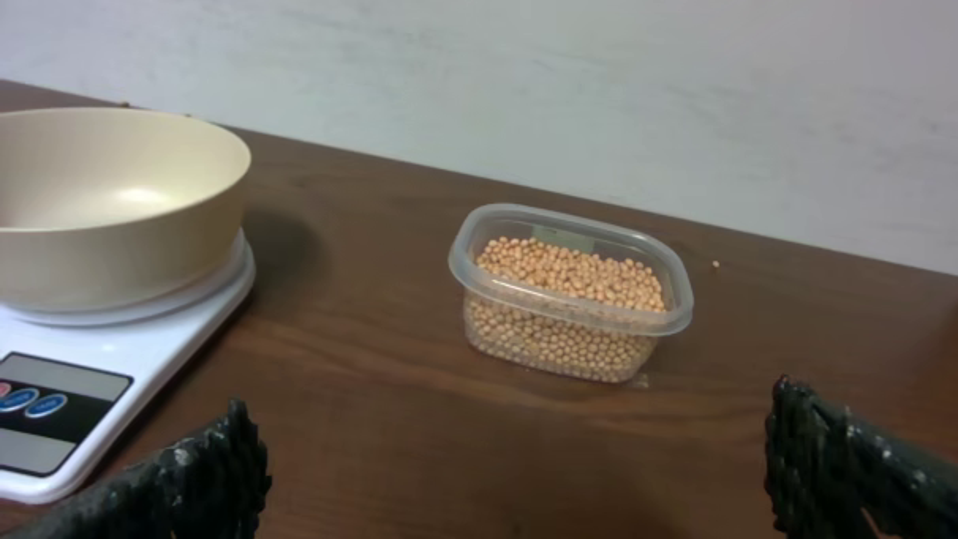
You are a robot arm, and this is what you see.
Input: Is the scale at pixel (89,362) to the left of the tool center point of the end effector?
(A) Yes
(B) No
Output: A
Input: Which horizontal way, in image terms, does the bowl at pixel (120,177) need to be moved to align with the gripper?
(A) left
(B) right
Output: B
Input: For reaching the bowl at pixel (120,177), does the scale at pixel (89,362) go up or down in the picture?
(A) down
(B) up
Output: B
